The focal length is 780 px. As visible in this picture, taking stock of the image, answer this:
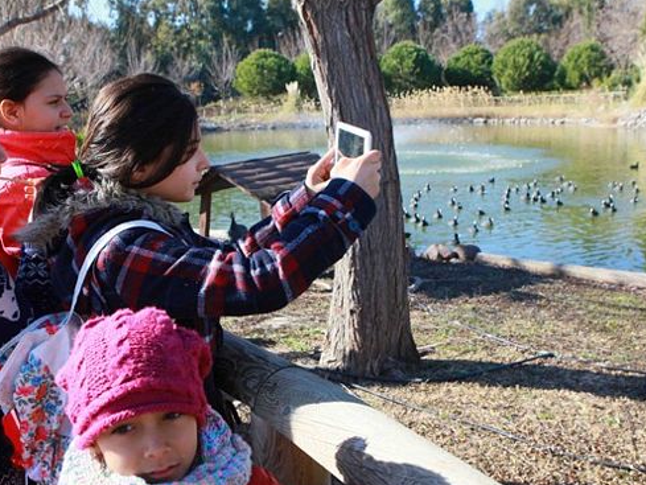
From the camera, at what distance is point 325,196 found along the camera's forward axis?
4.83 feet

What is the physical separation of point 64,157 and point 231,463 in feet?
4.57

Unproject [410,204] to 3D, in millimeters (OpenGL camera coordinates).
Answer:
(1500, 657, -13540)

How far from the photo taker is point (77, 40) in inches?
924

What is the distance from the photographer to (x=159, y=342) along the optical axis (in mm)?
1226

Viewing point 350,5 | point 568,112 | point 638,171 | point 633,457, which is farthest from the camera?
point 568,112

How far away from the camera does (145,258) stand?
1.44 m

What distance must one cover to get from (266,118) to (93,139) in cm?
3335

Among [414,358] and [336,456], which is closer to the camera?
[336,456]

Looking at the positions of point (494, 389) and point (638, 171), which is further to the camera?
point (638, 171)

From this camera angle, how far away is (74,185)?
5.41 feet

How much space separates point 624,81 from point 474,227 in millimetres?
24241

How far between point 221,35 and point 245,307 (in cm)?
4348

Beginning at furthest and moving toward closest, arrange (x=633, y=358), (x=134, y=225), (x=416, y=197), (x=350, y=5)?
(x=416, y=197) → (x=633, y=358) → (x=350, y=5) → (x=134, y=225)

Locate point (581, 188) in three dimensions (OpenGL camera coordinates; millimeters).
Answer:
(5045, 1052, -15367)

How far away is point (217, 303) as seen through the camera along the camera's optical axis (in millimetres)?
1416

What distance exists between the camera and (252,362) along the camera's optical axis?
6.68 ft

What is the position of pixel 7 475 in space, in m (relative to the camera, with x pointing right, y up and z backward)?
(-0.66, -0.49, -1.62)

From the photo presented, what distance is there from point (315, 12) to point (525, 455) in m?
2.42

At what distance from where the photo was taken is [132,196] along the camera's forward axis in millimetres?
1559

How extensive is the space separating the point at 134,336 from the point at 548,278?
22.8 ft

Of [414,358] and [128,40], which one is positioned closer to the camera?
[414,358]

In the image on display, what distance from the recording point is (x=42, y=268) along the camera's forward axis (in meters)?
1.77
